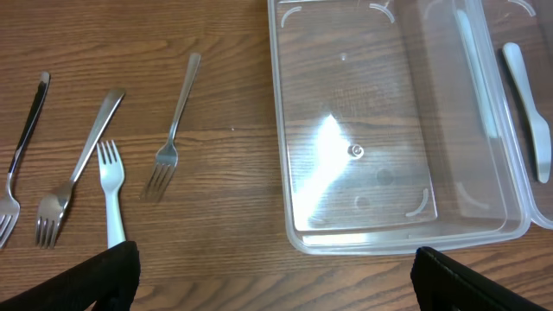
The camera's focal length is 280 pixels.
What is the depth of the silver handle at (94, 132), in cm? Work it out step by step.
True size ~ 10.1 cm
Opposite edges: (75, 167), (119, 88)
Size in pixels = sqrt((119 - 75)**2 + (167 - 88)**2) = 90 px
Distance from the camera = focal length * true size / size in pixels = 280 * 10.1 / 90 = 31.4 cm
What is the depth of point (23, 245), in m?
0.283
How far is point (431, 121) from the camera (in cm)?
32.8
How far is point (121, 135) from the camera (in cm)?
31.4
